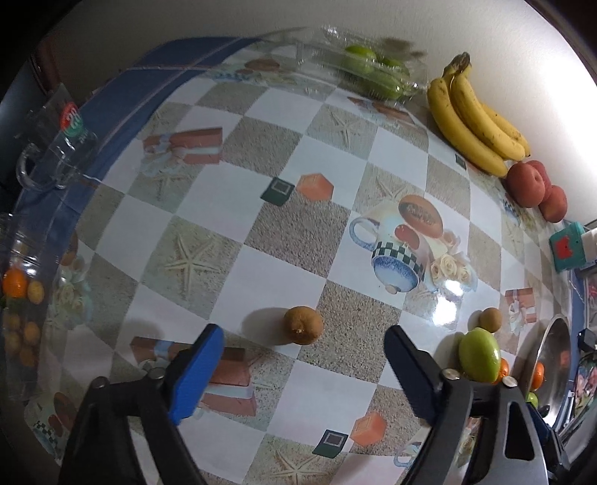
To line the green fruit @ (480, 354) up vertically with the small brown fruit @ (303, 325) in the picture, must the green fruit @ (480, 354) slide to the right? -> no
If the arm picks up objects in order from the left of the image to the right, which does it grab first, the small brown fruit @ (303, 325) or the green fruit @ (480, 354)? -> the small brown fruit
